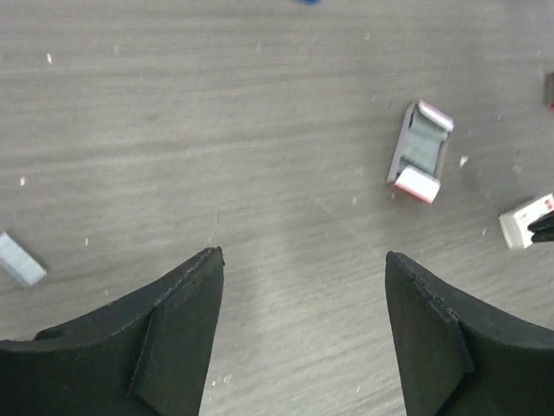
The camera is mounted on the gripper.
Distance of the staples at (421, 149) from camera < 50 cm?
yes
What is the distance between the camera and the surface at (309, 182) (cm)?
The surface at (309, 182) sits about 28.7 cm away.
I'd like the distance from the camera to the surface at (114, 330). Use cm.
Looks like 7.8 cm.
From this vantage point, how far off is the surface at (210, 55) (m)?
Its depth is about 0.277 m.
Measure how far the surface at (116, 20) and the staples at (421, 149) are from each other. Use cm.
23.0 cm
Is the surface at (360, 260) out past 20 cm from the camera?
yes
